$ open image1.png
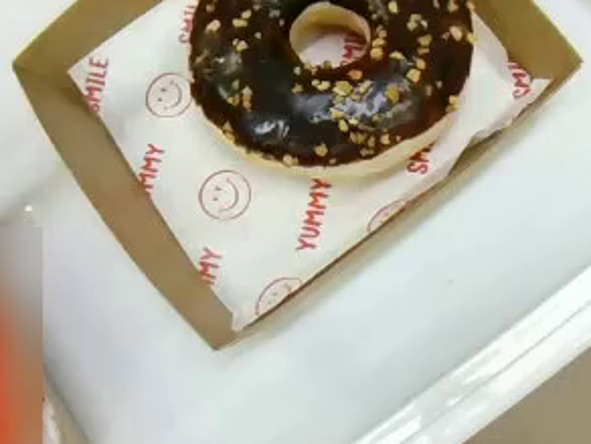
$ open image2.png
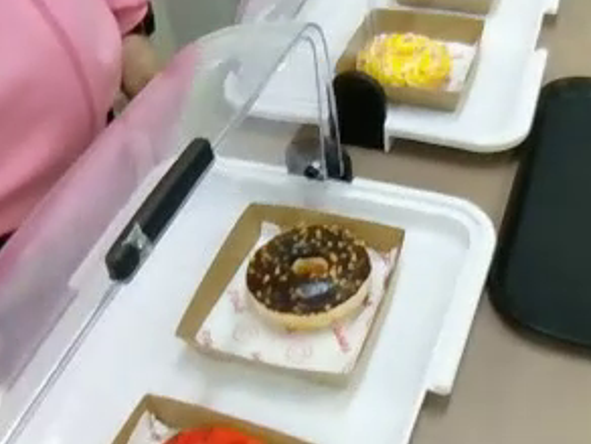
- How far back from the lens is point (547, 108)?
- 700 millimeters
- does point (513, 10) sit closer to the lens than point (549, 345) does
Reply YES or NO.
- NO
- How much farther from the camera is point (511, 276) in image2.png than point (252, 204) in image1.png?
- 299 millimeters
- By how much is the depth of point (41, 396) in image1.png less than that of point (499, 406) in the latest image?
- 236 millimeters
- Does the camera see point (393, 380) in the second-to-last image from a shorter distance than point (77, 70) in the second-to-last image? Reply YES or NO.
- YES
